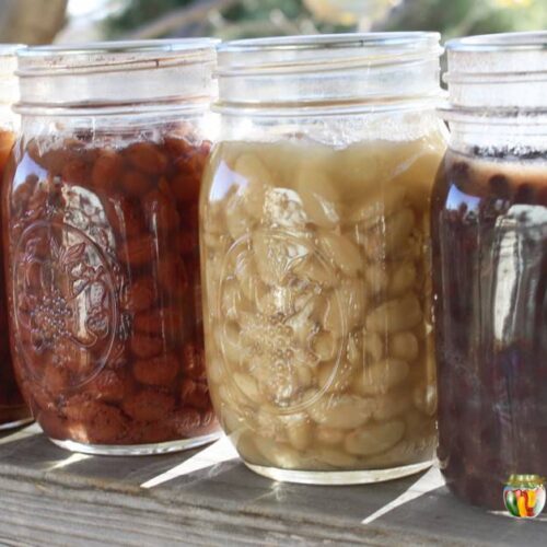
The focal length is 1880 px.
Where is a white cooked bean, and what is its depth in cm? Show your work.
Location: (253, 183)
Edge pixels: (249, 154), (258, 219)
Apparent size = √((258 − 249)² + (219 − 154)²) = 66 px
True size ≈ 2.0 cm
Distance from the camera = focal length × true size ÷ apparent size = 1880 × 2.0 ÷ 66 = 57.0 cm
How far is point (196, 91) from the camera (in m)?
0.613
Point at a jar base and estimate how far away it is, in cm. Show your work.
Location: (339, 475)
Edge pixels: (252, 470), (431, 464)
Apparent size = √((431 − 252)² + (470 − 464)²) = 179 px
True size ≈ 5.5 cm
Distance from the camera = focal length × true size ÷ apparent size = 1880 × 5.5 ÷ 179 = 57.8 cm
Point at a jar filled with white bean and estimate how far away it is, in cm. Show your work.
Location: (322, 256)
Edge pixels: (322, 483), (325, 36)
Apparent size = √((325 − 322)² + (483 − 36)²) = 447 px
True size ≈ 13.4 cm
Distance from the camera = focal length × true size ÷ apparent size = 1880 × 13.4 ÷ 447 = 56.4 cm
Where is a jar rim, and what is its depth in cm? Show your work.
Location: (328, 71)
Edge pixels: (219, 80), (438, 65)
Apparent size = √((438 − 219)² + (80 − 65)²) = 220 px
True size ≈ 6.5 cm
Distance from the camera = focal length × true size ÷ apparent size = 1880 × 6.5 ÷ 220 = 55.5 cm
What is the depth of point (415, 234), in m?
0.563
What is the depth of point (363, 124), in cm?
56.5
